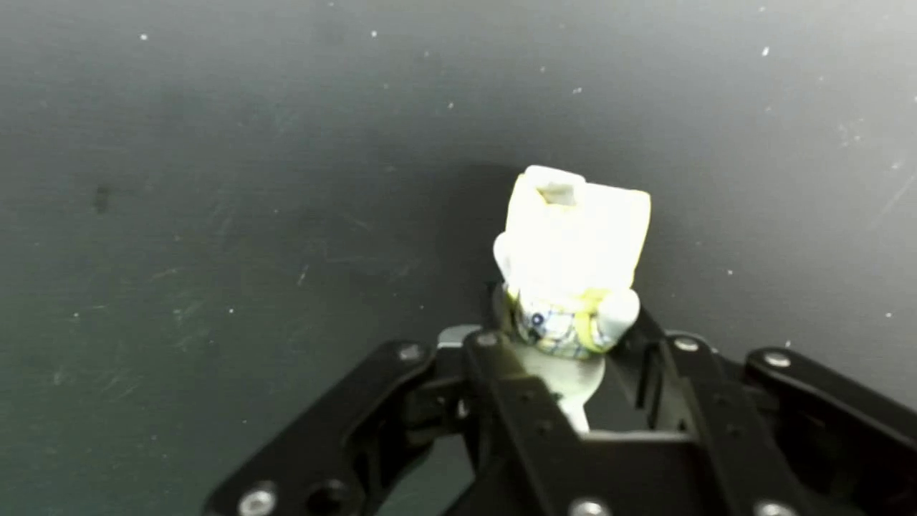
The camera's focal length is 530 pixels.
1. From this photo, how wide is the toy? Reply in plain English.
42 mm
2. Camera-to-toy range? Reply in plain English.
Estimated at 147 mm.
